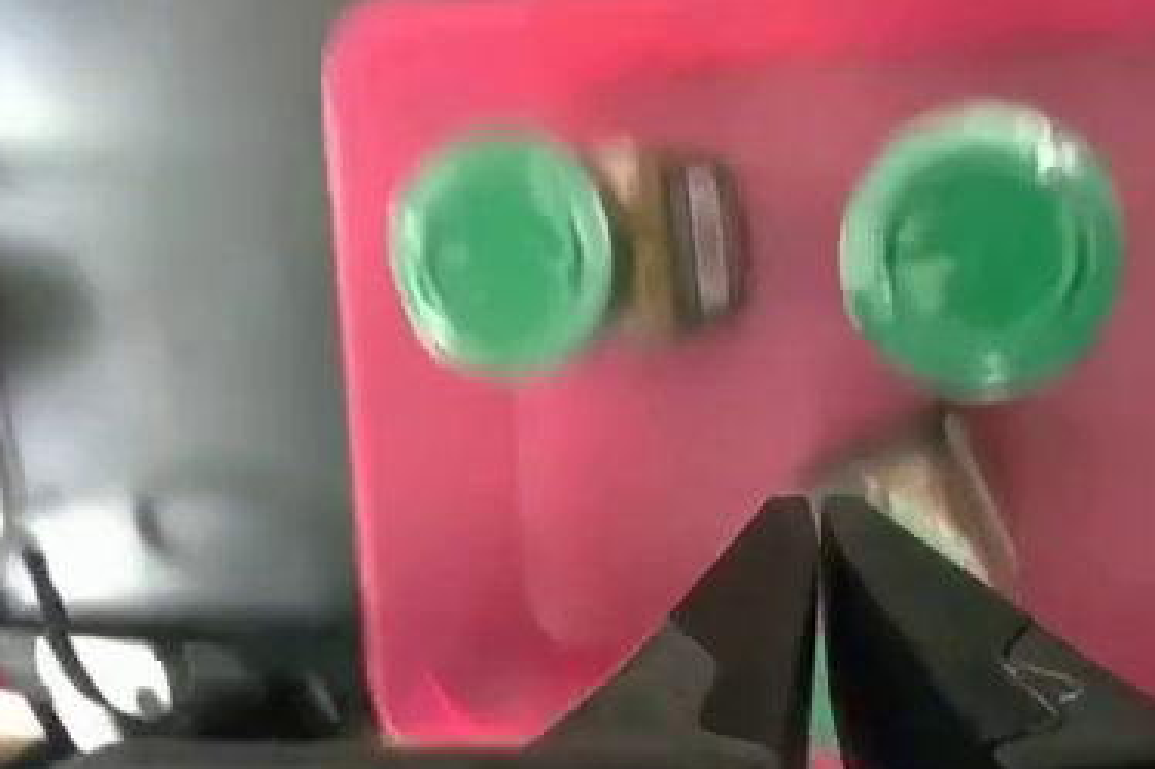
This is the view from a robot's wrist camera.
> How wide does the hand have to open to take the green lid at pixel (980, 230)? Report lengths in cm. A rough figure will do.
4 centimetres
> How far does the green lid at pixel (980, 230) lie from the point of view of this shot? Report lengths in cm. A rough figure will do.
16 centimetres
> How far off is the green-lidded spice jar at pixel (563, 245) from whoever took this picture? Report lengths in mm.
182 millimetres
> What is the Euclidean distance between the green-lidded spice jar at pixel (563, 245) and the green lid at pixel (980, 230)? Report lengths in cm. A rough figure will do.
7 centimetres
